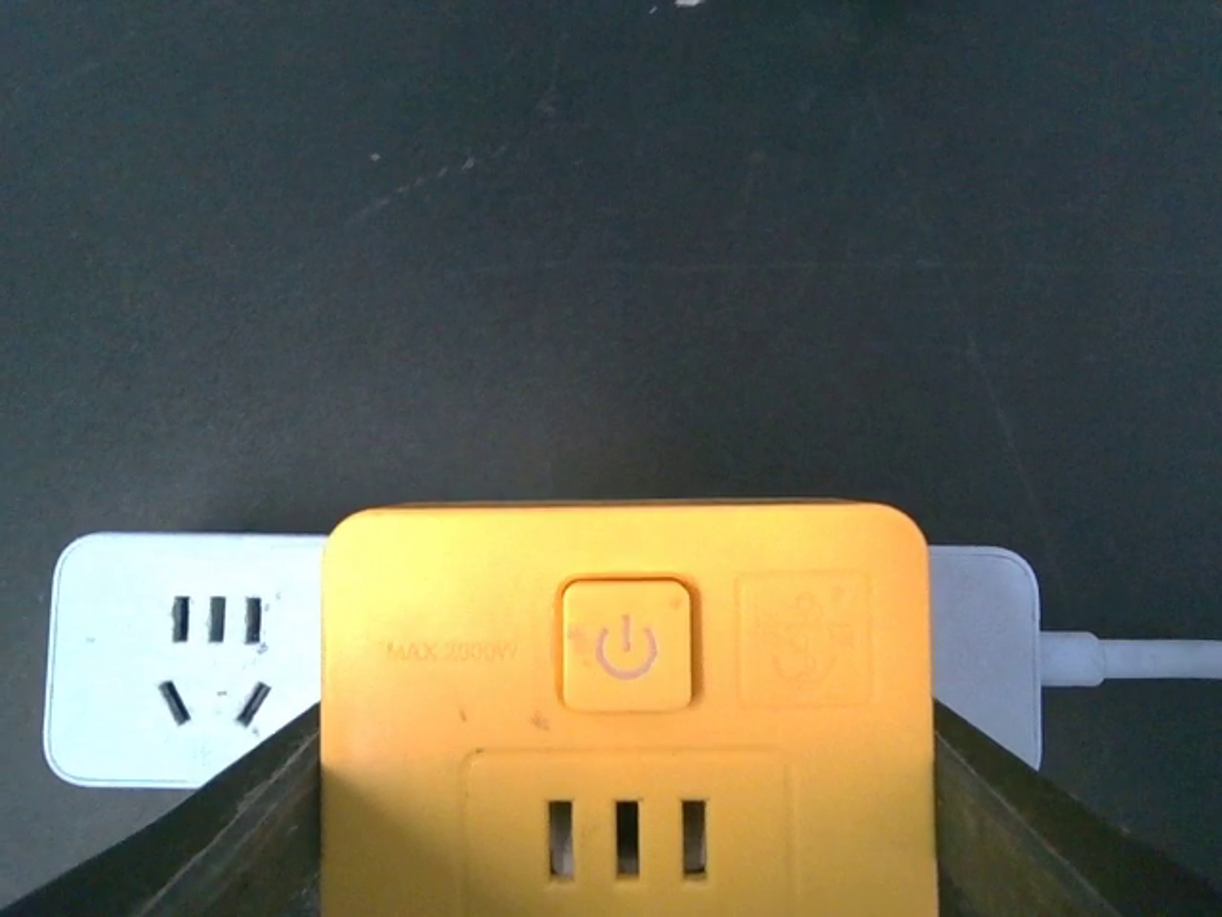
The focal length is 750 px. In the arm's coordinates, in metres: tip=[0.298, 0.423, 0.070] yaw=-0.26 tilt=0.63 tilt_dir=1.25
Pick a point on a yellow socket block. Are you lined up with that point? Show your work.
Yellow socket block: at (659, 707)
Going straight down, the gripper lands at: (624, 721)
Error right in the picture ≈ 0.003 m
Error up in the picture ≈ 0.006 m
Picture right, in the arm's axes = (cos(yaw), sin(yaw)) = (cos(-0.26), sin(-0.26)) = (0.966, -0.257)
Picture up, in the arm's axes = (-sin(yaw), cos(yaw)) = (0.257, 0.966)
Move = error right × picture right + error up × picture up = 0.003 × (0.966, -0.257) + 0.006 × (0.257, 0.966) = (0.004, 0.005) m
Goal = tip + move = (0.298, 0.423) + (0.004, 0.005) = (0.302, 0.428) m
Length of the move = √(0.004² + 0.005²) = 0.006 m
Lined up (within 0.02 m)? 0.006 < 0.02, so yes
